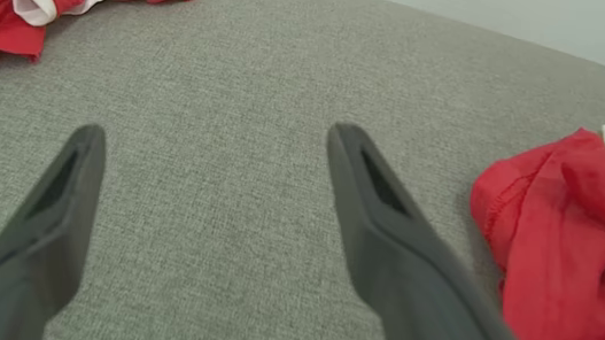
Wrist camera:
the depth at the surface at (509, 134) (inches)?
It's 12.1 inches away.
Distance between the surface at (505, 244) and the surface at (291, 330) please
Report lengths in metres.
Roughly 0.084 metres in a straight line.
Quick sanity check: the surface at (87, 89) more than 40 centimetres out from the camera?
no
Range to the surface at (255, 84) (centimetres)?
28.0 centimetres or so.
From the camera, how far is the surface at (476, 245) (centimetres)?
Close to 24.2 centimetres.
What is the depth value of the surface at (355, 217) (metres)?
The depth is 0.095 metres.
